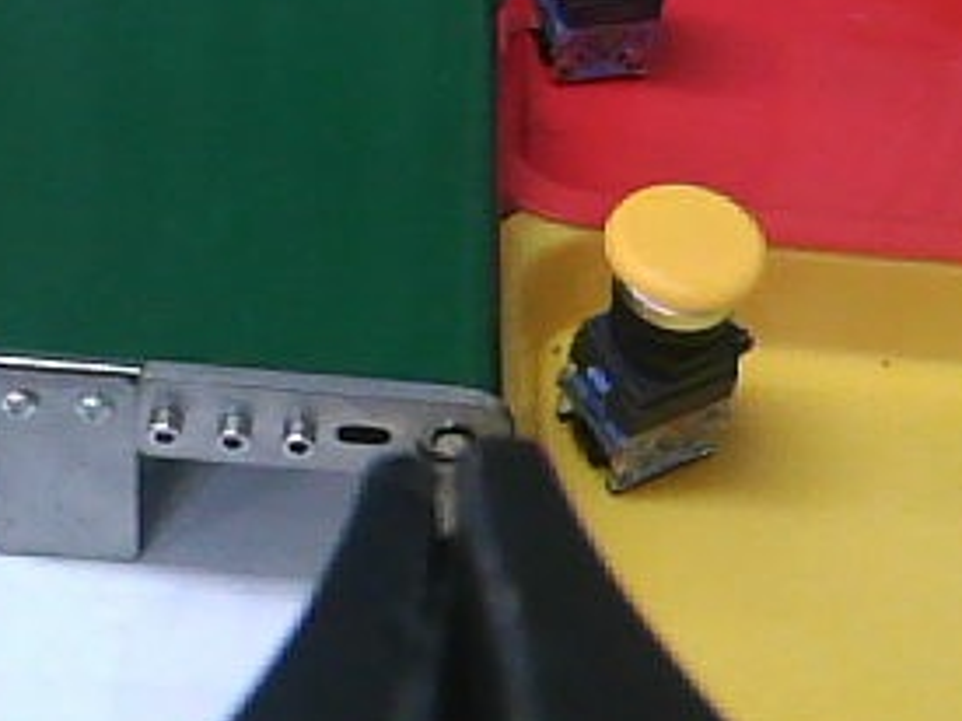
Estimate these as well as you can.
> In photo terms, if a rope tied to the yellow button at (683, 250) is pulled rightwards, does the yellow button at (683, 250) move away from the centre or toward the centre?
away from the centre
> If the metal bracket at (71, 432) is towed to the left on screen, is it being pulled toward the yellow button at (683, 250)?
no
> Which half of the photo should I crop off to remove the metal bracket at (71, 432), right or left?
left
